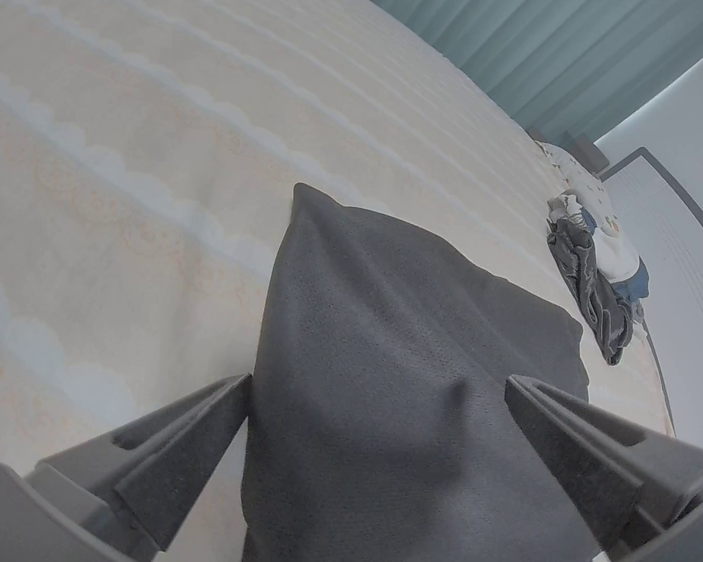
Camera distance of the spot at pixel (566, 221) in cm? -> around 36.3 centimeters
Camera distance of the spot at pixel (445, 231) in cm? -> around 21.2 centimeters
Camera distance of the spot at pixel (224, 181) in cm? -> around 12.8 centimeters
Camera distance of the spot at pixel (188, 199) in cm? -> around 11.4 centimeters
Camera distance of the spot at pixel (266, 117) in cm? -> around 16.1 centimeters
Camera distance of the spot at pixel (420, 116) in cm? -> around 30.6 centimeters
